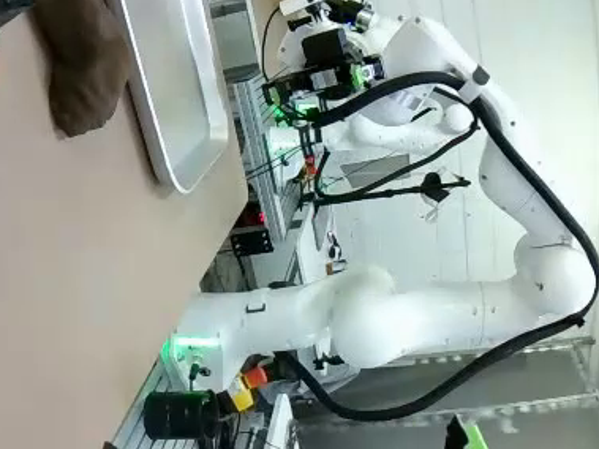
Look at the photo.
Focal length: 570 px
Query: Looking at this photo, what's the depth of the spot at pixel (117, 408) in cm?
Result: 50.4 centimetres
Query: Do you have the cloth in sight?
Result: yes
